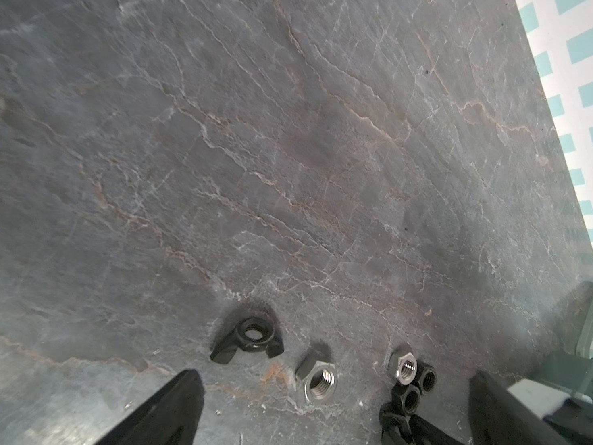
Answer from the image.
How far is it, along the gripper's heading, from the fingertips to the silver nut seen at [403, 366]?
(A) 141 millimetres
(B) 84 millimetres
(B) 84 millimetres
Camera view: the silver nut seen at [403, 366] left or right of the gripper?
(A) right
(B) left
(A) right
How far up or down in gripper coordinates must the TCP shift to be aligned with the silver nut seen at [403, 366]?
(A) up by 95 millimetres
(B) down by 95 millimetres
(B) down by 95 millimetres
